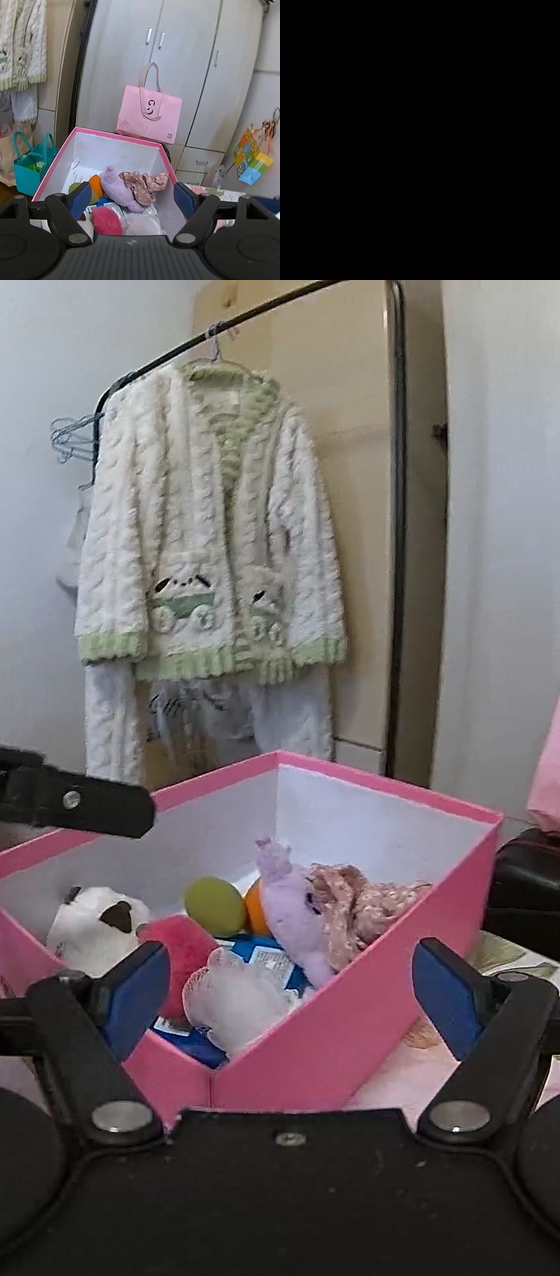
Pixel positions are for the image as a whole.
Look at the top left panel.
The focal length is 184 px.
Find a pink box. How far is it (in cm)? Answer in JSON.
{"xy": [55, 160], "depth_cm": 27.3}
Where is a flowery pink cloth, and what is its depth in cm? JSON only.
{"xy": [145, 185], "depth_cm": 31.9}
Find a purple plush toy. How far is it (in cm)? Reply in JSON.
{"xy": [115, 187], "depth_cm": 31.4}
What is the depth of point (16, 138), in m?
0.907
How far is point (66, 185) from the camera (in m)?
0.376
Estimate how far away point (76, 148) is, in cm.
42.3
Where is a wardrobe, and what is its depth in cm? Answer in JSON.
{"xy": [190, 65], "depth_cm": 95.5}
